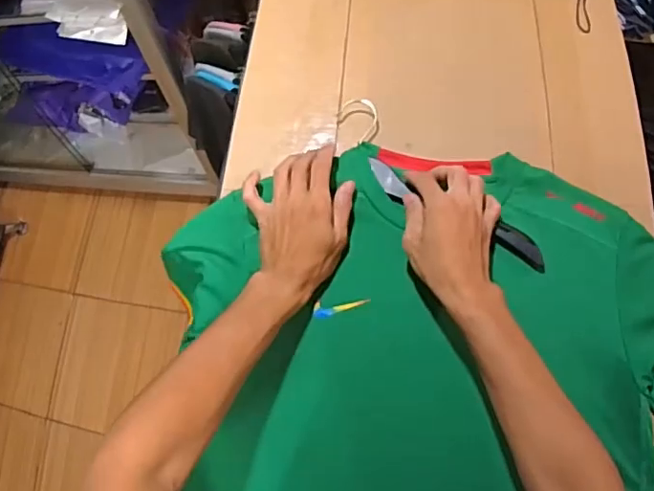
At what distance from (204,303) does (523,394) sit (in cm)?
34.2

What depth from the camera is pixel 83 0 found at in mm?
935

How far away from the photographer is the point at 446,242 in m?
0.55

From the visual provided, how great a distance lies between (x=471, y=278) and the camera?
54.1 centimetres

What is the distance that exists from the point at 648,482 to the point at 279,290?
0.43 meters

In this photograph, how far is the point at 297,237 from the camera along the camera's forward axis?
588mm

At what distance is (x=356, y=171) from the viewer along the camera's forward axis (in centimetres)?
64.3

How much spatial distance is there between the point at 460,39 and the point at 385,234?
11.27 inches

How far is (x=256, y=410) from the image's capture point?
585 millimetres

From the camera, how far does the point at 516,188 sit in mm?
629

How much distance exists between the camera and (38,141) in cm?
174.5

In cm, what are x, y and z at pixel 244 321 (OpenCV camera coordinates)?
(-7.4, 6.9, 52.5)

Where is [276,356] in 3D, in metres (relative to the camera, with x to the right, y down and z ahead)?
(-0.051, 0.115, 0.600)

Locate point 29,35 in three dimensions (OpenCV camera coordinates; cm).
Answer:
(-77.0, -52.3, 130.3)

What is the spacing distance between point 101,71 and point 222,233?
2.593 feet

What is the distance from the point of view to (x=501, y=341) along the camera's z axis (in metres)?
0.50
